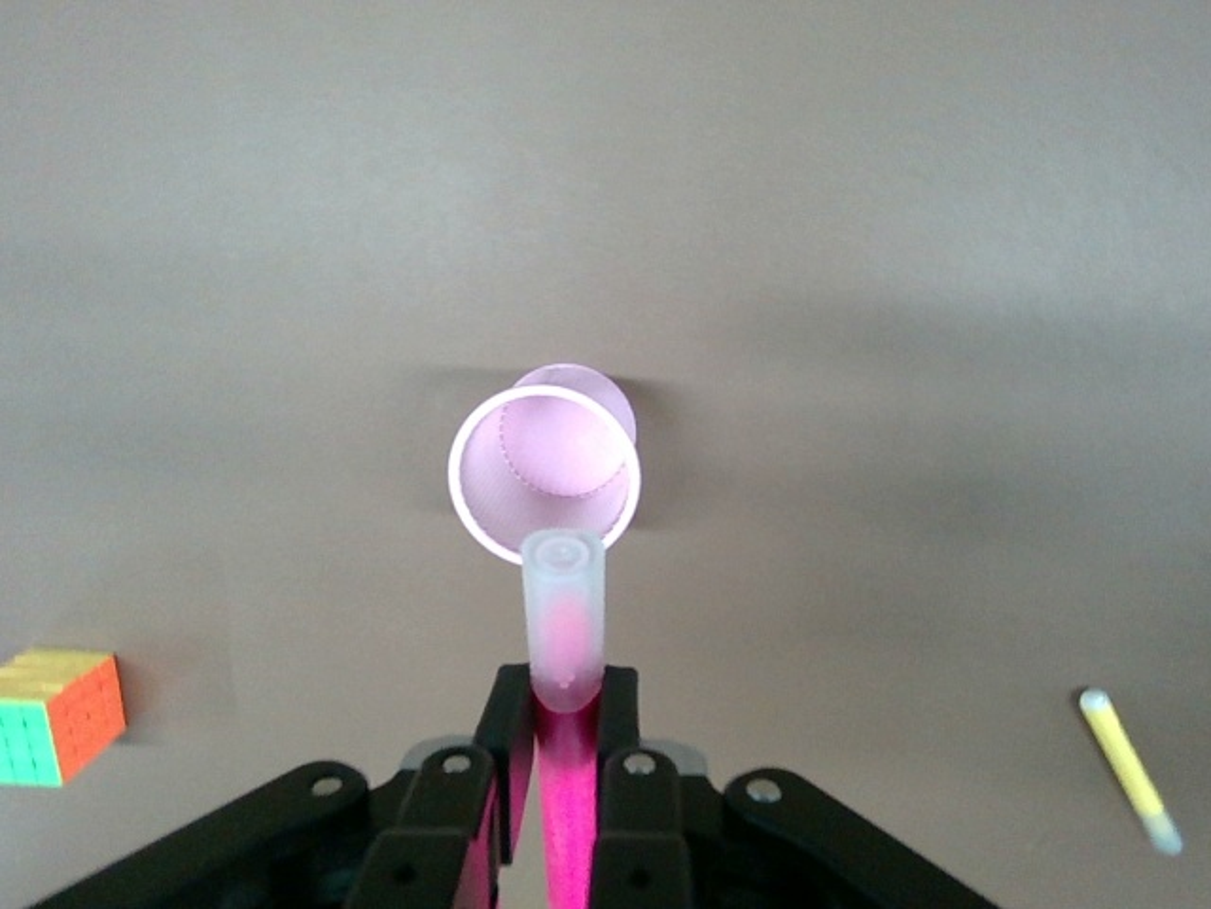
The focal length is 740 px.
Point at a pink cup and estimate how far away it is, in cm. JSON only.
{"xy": [544, 455], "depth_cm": 43.6}
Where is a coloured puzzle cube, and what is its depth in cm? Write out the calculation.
Location: (61, 695)
Opposite edges: (63, 650), (63, 783)
Span in the image = 783 - 650 = 133 px
True span ~ 8.5 cm
Distance from the camera = focal length * true span / span in the image = 740 * 8.5 / 133 = 47.3 cm
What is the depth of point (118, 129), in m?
0.402
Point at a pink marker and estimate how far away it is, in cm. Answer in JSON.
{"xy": [561, 559], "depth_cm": 13.4}
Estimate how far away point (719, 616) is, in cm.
46.3
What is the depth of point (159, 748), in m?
0.515
